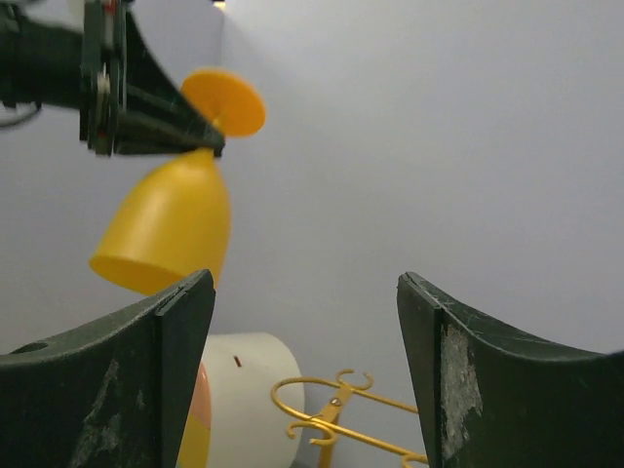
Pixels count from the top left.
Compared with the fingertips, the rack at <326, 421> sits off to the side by 0.008 metres right.
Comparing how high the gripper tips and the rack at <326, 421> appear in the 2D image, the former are higher.
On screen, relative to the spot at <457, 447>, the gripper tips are higher.
